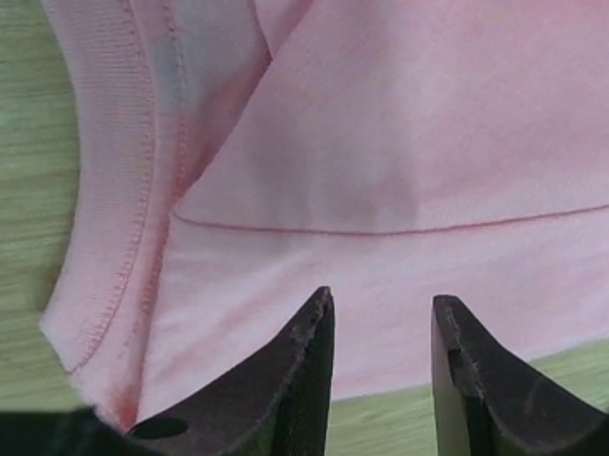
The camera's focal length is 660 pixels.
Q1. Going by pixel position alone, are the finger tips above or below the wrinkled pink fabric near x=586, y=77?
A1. below

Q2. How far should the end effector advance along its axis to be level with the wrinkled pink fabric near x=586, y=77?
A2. 0.049 metres

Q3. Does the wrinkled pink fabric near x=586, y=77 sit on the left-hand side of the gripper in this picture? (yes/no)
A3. no

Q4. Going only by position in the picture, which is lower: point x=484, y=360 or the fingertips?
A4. point x=484, y=360

